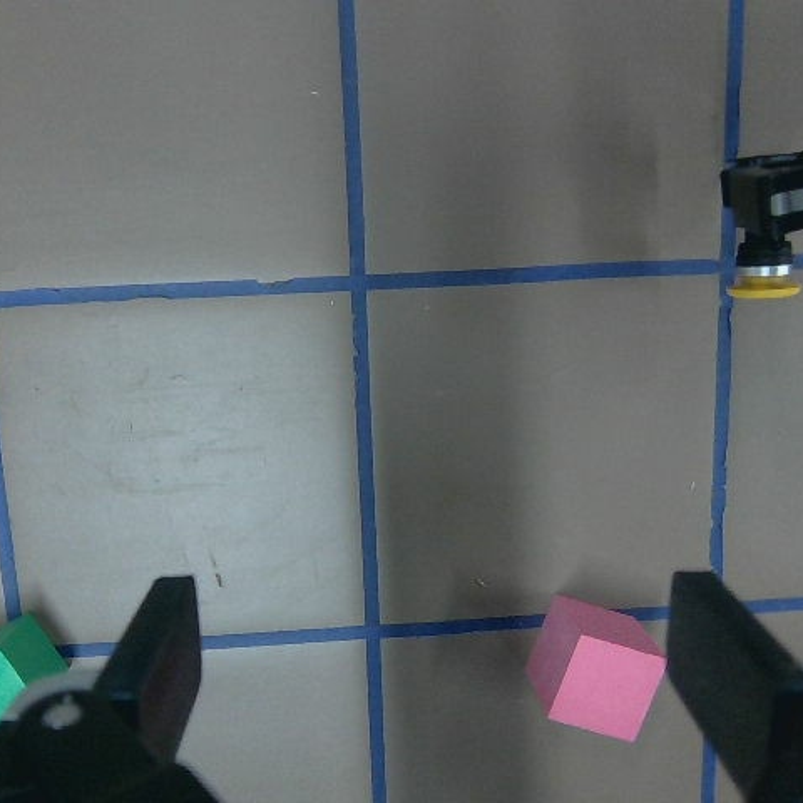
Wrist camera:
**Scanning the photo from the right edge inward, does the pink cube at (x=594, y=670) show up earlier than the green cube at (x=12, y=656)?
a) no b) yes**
b

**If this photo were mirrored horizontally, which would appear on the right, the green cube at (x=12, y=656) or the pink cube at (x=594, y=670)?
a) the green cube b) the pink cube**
a

